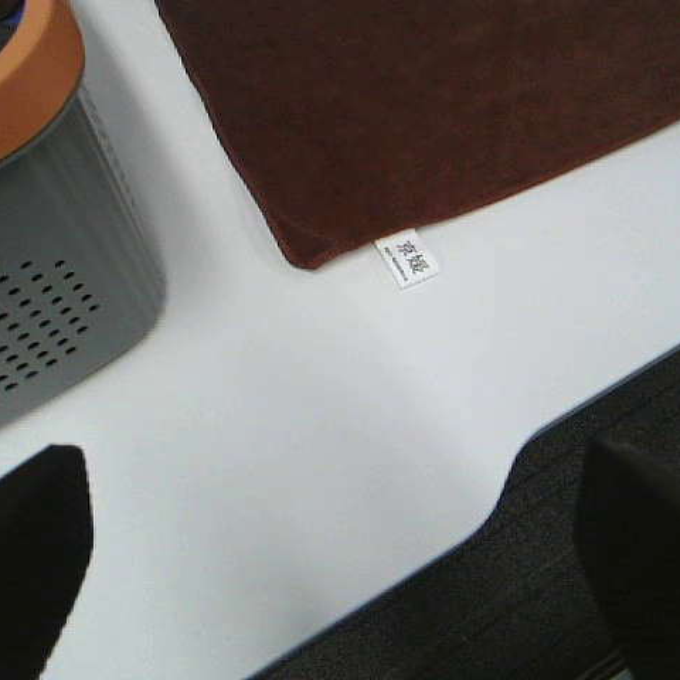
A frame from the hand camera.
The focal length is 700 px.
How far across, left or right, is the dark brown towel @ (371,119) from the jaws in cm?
3.0cm to the right
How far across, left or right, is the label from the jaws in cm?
4.6cm to the right
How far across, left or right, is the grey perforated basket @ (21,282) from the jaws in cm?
12.4cm to the left
